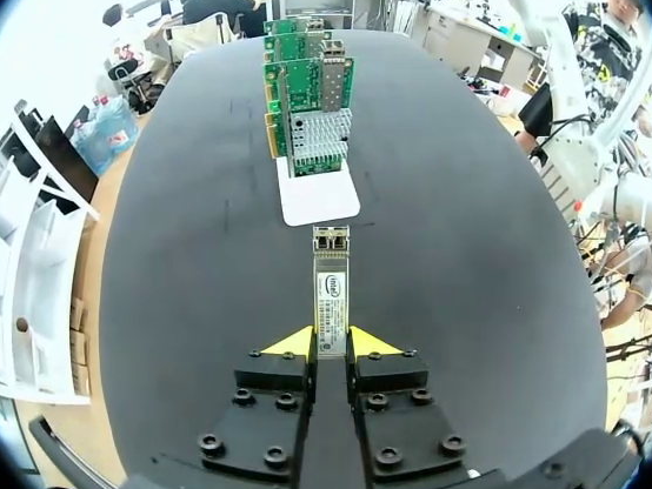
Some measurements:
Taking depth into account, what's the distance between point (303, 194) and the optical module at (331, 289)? 180 mm.
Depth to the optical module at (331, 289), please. 100 mm.
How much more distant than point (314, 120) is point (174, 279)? 42 mm.
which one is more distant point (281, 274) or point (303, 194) Point (303, 194).
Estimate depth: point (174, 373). 178 mm.
